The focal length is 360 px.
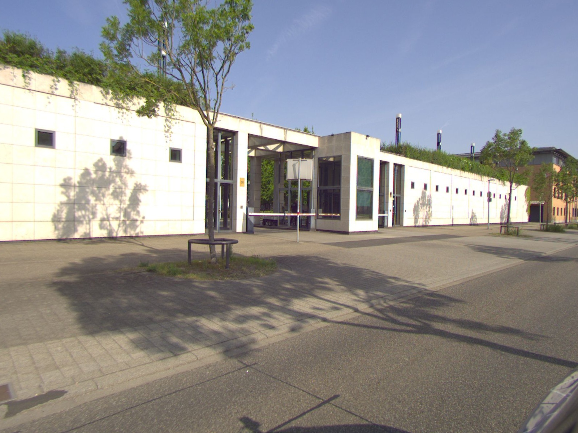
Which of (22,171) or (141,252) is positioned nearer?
(141,252)

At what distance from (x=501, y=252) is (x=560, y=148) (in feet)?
233

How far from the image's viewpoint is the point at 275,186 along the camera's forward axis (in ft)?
91.8

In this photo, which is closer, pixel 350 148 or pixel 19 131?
pixel 19 131

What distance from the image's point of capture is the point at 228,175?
19390 millimetres

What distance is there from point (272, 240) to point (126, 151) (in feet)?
21.9

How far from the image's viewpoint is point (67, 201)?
40.5ft

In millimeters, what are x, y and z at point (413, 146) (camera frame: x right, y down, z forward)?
(10484, -5696, 30721)

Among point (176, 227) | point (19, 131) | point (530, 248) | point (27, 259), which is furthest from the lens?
point (530, 248)

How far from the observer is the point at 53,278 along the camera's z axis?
6752 millimetres

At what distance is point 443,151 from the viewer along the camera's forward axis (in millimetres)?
35186

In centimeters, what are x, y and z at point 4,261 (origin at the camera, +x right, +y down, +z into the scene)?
(-672, 102, 819)

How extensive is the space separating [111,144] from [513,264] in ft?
47.6

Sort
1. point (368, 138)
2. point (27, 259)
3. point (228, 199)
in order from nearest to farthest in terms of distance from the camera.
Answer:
point (27, 259) → point (228, 199) → point (368, 138)

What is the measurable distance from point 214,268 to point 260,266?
116 centimetres

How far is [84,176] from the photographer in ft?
41.6

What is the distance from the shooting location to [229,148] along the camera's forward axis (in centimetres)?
1933

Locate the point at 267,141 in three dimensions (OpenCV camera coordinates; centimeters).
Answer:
(-127, -413, 2050)

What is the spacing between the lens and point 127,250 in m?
10.6

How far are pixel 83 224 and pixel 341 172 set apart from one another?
13.3 metres

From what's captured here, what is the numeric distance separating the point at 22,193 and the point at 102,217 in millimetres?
2627

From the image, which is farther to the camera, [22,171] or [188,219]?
[188,219]

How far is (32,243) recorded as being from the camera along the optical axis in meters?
11.3
